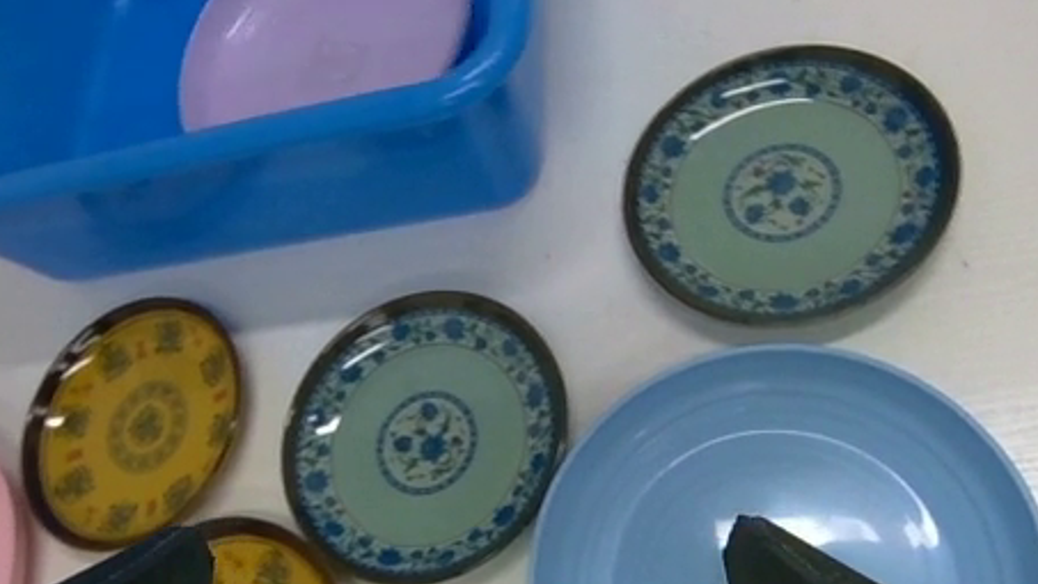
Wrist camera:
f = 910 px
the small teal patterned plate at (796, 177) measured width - 15 cm
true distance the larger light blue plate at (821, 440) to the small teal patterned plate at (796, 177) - 14 cm
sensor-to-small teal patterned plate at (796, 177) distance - 45 cm
